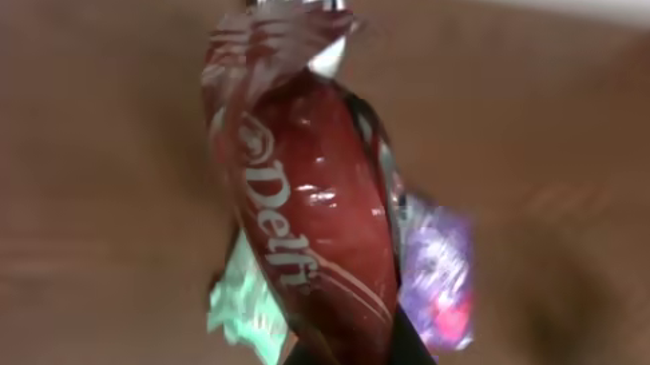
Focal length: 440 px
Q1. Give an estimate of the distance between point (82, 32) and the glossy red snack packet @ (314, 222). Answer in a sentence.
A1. The vector from point (82, 32) to the glossy red snack packet @ (314, 222) has a length of 43.0 centimetres.

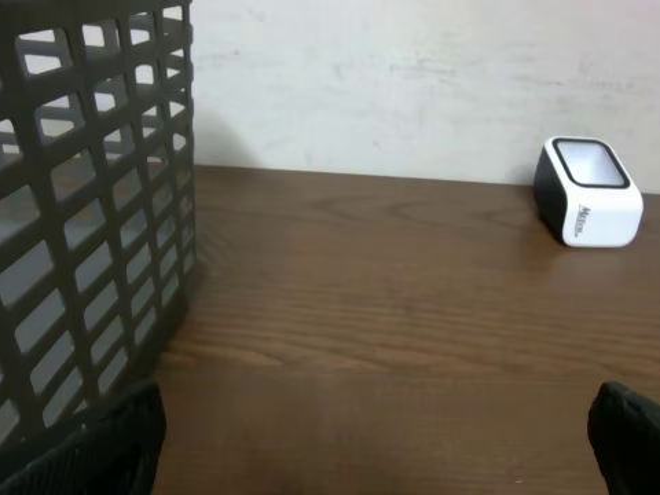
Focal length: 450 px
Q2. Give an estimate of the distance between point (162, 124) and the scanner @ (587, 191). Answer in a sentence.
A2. The vector from point (162, 124) to the scanner @ (587, 191) has a length of 40.1 centimetres.

